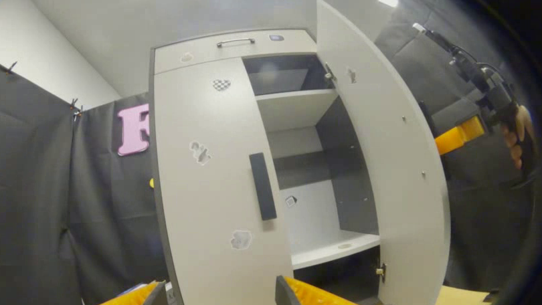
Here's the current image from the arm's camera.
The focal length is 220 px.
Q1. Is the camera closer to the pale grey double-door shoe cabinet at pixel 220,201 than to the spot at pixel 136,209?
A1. yes

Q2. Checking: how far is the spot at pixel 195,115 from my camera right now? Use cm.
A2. Looks like 48.5 cm.

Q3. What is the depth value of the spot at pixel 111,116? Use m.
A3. Approximately 1.005 m.

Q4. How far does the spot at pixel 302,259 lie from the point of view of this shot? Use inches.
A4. It's 17.1 in away.

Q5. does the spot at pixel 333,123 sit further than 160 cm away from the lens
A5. no

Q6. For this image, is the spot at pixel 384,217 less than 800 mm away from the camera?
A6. yes

